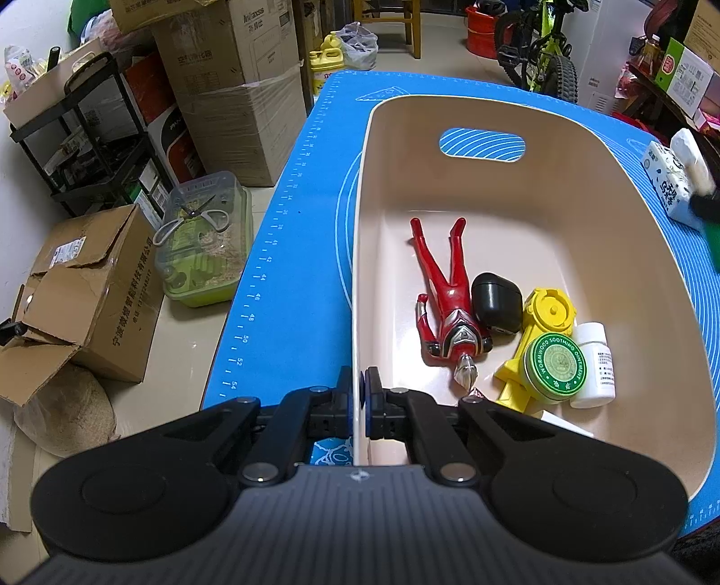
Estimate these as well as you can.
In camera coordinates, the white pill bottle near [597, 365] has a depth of 0.194 metres.
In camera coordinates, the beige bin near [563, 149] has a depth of 0.239 metres.
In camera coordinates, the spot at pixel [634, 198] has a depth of 0.177 metres.
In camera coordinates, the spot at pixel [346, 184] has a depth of 0.343 metres.
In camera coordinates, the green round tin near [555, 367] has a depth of 0.185 metres.
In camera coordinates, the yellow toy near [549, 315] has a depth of 0.225 metres.
